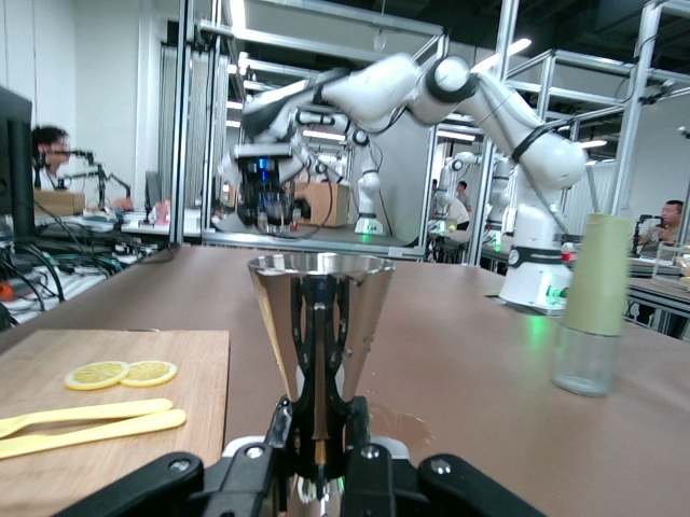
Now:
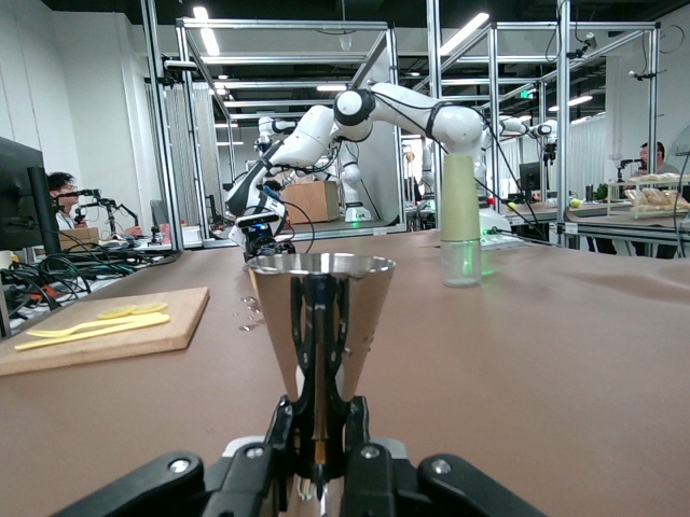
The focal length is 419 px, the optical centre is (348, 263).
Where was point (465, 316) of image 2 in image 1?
[654, 489]
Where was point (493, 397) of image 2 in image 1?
out of view
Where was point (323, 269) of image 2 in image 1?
moved
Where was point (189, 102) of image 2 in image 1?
[212, 75]
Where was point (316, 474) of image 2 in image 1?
moved
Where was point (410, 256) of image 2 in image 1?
[465, 309]
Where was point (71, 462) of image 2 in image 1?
out of view
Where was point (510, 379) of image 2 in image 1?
out of view
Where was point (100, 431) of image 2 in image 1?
out of view
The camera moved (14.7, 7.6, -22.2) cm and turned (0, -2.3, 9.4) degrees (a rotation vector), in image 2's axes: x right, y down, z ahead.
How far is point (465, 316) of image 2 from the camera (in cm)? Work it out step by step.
Same point in image 1: (654, 489)
Lens distortion: small
With the camera's turn undone = (654, 489) rotated by (0, 2.3, -9.4) degrees = (715, 440)
Shift in x = 715 − 465 = 250 px
Pixels from centre = 715 − 348 = 367 px
Depth = (focal length × move right − pixels from centre × move ahead) / shift = (419 × 14.7 − 367 × (-22.2)) / 250 = (6159.3 − (-8147.4)) / 250 = 14306.7 / 250 = 57.2 cm
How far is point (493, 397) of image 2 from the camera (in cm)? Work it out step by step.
Same point in image 1: out of view, so can't triangulate
Depth by eye ≈ 33.8 cm
